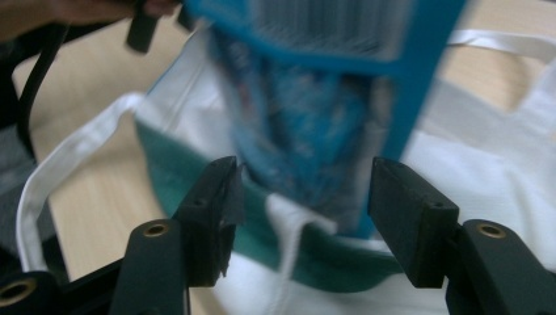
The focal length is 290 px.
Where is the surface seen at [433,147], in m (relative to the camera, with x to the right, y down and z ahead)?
(0.133, -0.008, 0.242)

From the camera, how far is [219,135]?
0.28 metres

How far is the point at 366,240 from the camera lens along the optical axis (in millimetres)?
188

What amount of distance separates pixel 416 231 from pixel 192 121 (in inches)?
10.17

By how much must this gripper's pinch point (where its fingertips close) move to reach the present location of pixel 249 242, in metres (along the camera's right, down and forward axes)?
(-0.029, 0.055, 0.096)

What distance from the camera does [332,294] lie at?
18.2cm

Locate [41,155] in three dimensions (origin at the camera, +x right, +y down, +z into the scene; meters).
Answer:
(-0.241, -0.002, 0.289)

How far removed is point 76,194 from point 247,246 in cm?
16.9

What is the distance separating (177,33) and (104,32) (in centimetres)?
12.7

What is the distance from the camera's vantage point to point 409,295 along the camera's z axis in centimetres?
17.6

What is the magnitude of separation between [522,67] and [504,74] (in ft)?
0.07

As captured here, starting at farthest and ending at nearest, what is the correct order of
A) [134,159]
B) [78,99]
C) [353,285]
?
[78,99]
[134,159]
[353,285]

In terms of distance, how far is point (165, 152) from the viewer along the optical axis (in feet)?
0.84

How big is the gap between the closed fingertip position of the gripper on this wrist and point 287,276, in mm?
105

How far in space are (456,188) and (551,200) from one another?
61 millimetres

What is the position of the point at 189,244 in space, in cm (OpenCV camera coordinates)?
(-2.2, 2.2, 7.0)

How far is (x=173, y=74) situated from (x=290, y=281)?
262 millimetres

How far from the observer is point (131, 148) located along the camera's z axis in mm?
281

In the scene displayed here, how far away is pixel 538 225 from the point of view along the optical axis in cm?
19.4

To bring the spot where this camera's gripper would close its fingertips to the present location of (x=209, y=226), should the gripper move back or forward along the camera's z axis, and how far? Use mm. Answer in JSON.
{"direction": "back", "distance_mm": 43}

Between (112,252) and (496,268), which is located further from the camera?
(112,252)

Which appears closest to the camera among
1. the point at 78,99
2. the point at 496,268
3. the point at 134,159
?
the point at 496,268

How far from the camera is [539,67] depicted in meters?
0.29

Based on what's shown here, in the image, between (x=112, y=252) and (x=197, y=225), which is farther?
(x=112, y=252)

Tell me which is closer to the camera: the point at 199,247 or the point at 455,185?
the point at 199,247

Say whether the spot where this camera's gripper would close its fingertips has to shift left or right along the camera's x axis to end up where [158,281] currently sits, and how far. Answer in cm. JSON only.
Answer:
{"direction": "left", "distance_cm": 3.1}

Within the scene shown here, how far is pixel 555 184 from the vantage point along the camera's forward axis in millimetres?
210
